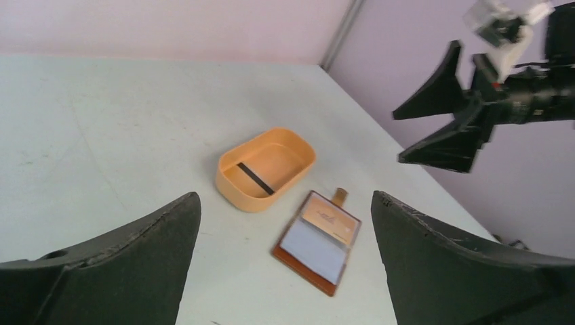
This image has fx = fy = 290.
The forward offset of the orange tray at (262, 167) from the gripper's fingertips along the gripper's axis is 0.239 meters.
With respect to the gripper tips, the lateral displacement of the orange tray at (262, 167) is 0.044 meters to the left.
